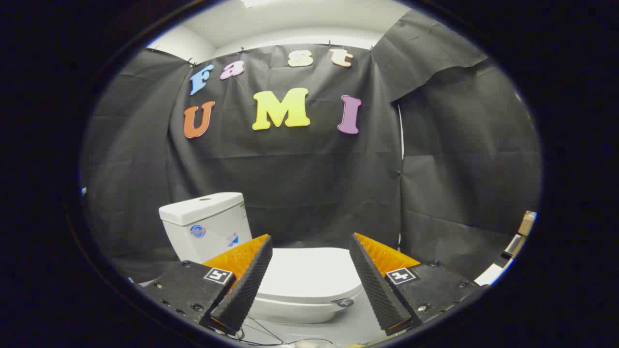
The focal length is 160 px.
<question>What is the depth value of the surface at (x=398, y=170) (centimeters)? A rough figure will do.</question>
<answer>Somewhere near 94 centimeters.</answer>
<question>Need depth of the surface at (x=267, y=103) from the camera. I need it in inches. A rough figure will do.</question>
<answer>It's about 38 inches away.</answer>
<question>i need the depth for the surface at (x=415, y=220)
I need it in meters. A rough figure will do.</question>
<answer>I'd estimate 0.80 meters.</answer>
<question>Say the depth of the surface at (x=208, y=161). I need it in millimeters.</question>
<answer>The camera is 988 millimeters from the surface at (x=208, y=161).</answer>
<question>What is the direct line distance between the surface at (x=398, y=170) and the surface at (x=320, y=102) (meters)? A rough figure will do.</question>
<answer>~0.76 meters</answer>
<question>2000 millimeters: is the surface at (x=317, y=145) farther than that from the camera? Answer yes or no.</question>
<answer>no</answer>
